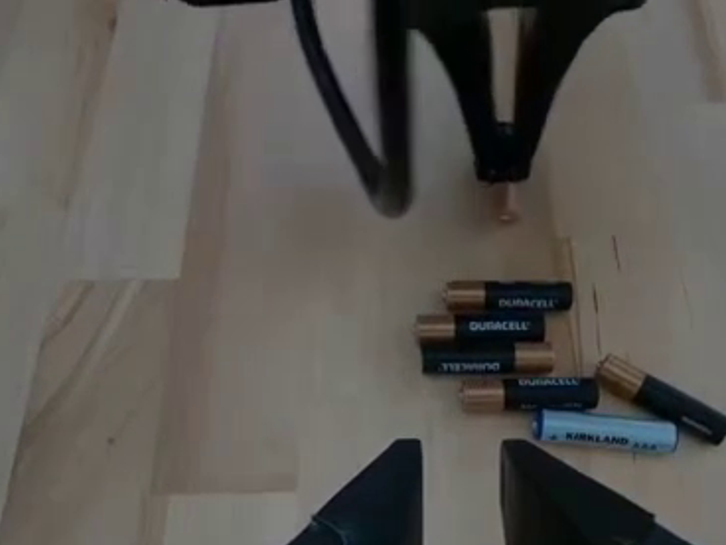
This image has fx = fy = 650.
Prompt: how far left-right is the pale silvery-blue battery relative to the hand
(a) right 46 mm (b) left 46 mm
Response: (a)

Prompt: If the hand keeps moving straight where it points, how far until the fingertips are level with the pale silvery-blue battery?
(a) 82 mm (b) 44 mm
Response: (a)

